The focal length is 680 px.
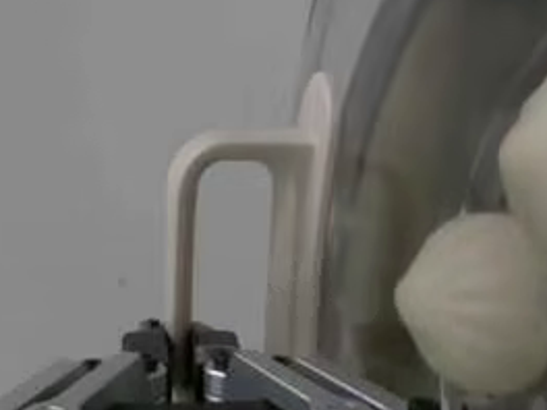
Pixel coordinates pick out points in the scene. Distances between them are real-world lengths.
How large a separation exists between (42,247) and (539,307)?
363 mm

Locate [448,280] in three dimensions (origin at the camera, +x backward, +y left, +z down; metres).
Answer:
(-0.302, -0.070, 0.031)

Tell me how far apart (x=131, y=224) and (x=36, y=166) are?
0.285 feet

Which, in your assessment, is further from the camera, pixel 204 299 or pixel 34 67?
pixel 204 299

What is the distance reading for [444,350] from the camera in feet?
0.98

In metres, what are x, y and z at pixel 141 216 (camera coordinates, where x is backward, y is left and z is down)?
(-0.526, 0.103, 0.009)

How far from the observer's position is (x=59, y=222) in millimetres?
513

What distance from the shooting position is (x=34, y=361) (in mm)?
526

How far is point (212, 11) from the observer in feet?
1.67

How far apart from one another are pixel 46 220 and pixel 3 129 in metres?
0.08

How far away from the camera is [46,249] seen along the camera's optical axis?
515 millimetres

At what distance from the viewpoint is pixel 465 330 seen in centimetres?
29.0

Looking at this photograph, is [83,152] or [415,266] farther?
[83,152]

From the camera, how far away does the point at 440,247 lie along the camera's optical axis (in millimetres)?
315

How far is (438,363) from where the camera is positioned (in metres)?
0.31

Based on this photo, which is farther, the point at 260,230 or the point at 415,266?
the point at 260,230

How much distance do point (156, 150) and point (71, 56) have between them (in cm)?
9.6

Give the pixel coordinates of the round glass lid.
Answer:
(384,40)
